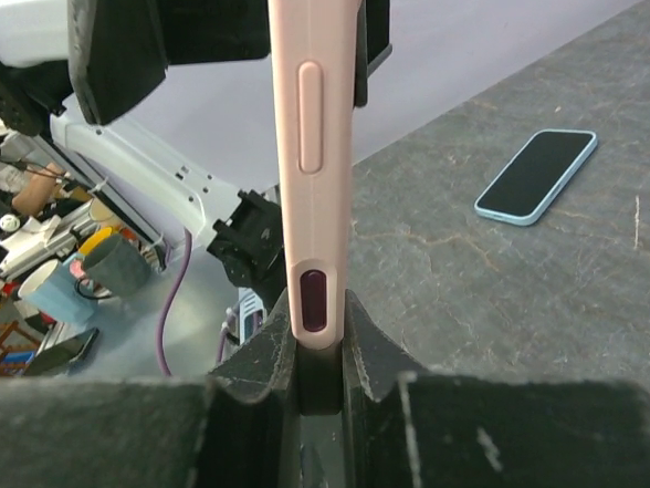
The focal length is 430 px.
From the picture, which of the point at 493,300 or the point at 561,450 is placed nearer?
the point at 561,450

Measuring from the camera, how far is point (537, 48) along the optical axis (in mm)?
745

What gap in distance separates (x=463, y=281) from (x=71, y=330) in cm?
73.4

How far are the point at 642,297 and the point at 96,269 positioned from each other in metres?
0.760

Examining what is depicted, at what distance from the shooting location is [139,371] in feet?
2.041

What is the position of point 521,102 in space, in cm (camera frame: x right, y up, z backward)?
(28.4, 20.5, -61.7)

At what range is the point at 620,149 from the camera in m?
0.465

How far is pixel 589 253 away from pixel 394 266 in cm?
20.3

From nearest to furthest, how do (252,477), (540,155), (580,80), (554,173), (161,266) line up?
(252,477)
(554,173)
(540,155)
(580,80)
(161,266)

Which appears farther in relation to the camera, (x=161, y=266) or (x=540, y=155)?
(x=161, y=266)

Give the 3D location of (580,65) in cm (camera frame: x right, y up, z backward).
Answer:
(36.8, 25.6, -61.0)

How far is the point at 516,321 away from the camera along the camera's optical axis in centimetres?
38.9

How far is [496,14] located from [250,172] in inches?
19.59

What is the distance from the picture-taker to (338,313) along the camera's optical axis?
0.097 meters

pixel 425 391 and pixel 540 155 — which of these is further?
pixel 540 155

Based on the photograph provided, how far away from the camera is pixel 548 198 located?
17.92 inches

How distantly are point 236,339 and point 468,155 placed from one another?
1.308ft

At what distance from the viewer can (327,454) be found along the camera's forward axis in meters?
0.388

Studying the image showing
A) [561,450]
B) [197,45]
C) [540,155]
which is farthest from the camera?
[540,155]

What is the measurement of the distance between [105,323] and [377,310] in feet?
1.771

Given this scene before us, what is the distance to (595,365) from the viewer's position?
1.087 ft

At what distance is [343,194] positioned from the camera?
0.079m

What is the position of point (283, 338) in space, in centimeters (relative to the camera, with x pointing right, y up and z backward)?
(-1.0, -2.2, -10.0)
